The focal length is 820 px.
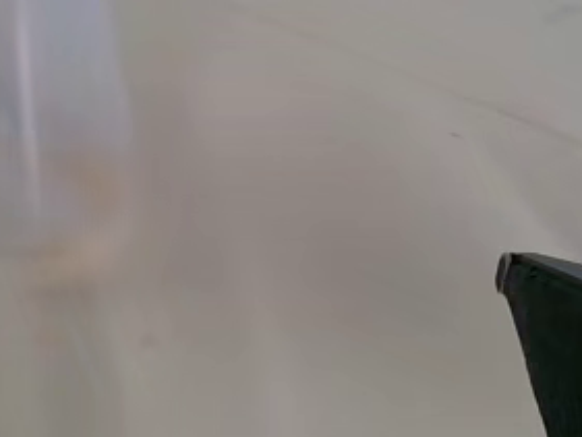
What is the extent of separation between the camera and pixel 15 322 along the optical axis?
9.40 inches

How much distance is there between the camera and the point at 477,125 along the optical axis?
15.06 inches

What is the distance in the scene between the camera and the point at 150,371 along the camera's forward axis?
0.23 m

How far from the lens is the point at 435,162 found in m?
0.35

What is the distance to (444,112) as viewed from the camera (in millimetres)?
386

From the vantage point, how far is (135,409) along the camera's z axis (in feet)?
0.73

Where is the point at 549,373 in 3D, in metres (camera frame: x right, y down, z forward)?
(0.029, 0.017, 0.095)

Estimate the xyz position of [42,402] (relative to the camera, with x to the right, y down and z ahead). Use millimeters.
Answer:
(-69, 51, 219)

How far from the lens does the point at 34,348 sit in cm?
23.2

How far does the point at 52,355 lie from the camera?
23.2 cm

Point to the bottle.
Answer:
(7, 44)
